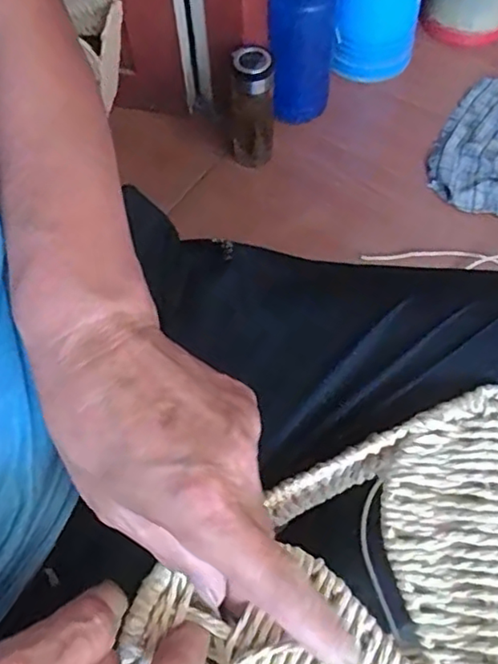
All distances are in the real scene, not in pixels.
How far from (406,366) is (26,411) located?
8.10 inches

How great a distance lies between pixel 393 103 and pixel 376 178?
189mm

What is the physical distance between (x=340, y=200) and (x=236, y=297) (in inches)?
26.01

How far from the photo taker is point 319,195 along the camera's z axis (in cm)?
101.1

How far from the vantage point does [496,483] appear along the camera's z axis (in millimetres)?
309

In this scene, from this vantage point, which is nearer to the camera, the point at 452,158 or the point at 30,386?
the point at 30,386

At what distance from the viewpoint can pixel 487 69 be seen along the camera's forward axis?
106.3 cm

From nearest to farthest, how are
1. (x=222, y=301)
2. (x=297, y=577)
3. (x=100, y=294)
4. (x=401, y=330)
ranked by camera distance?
(x=297, y=577), (x=100, y=294), (x=401, y=330), (x=222, y=301)

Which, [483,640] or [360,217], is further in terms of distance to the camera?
[360,217]

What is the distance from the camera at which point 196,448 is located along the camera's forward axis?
0.244 m

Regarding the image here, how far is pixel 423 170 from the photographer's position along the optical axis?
38.83 inches

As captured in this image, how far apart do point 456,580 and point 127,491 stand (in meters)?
0.161

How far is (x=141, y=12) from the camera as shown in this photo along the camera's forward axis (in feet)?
2.893

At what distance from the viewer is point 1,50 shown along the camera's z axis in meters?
0.291

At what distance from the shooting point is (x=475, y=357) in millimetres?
335

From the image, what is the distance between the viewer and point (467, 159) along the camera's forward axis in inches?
38.54

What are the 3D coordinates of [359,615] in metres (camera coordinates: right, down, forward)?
(0.050, 0.129, 0.287)

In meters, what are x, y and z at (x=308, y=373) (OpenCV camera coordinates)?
(0.034, 0.023, 0.358)

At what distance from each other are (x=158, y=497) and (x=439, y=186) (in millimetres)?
851

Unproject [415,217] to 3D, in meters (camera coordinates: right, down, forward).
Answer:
(0.258, -0.179, 0.955)

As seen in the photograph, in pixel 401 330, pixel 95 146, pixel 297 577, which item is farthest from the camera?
pixel 401 330

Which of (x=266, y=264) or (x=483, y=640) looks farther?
(x=266, y=264)
